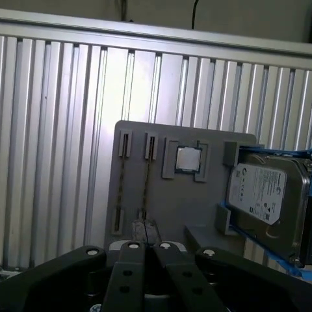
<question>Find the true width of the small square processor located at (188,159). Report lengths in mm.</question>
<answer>About 33 mm across.</answer>
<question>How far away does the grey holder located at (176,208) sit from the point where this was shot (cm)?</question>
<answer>Estimated at 37.2 cm.</answer>
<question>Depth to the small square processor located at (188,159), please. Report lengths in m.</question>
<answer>The small square processor located at (188,159) sits about 0.356 m away.</answer>
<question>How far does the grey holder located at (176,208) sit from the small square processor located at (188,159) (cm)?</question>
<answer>My estimate is 7.4 cm.</answer>
